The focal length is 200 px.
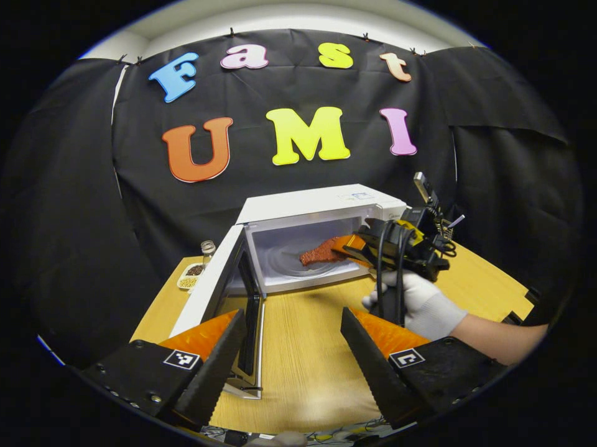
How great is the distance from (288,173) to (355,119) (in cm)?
43.8

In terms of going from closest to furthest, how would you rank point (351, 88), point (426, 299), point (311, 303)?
point (426, 299), point (311, 303), point (351, 88)

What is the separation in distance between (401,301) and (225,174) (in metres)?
0.76

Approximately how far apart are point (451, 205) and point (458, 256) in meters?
0.62

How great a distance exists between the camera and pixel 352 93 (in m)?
0.74

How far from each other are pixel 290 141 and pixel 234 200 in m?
0.37

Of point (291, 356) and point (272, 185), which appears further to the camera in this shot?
point (272, 185)

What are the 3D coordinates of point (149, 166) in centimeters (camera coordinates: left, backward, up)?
(62.9, -63.5, 27.8)

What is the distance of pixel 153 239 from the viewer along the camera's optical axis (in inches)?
28.38

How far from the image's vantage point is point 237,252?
335 mm

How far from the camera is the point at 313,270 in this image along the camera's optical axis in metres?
0.52

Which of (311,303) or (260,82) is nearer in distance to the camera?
(311,303)

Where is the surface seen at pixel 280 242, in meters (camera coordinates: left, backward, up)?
(0.058, -0.649, -0.071)

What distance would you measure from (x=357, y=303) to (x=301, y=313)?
13.9 cm

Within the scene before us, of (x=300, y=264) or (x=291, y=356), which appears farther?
(x=300, y=264)

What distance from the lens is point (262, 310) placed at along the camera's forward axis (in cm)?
43.1

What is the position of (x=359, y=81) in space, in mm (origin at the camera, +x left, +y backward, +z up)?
(-313, -725, 821)

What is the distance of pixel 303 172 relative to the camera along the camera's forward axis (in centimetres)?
81.3

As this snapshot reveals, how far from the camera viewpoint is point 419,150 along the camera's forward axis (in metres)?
0.84

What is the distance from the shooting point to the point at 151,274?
713 millimetres

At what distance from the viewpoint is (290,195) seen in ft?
2.01

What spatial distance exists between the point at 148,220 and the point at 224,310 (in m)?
0.75

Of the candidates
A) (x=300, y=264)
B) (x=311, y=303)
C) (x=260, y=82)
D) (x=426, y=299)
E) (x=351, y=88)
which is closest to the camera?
(x=426, y=299)
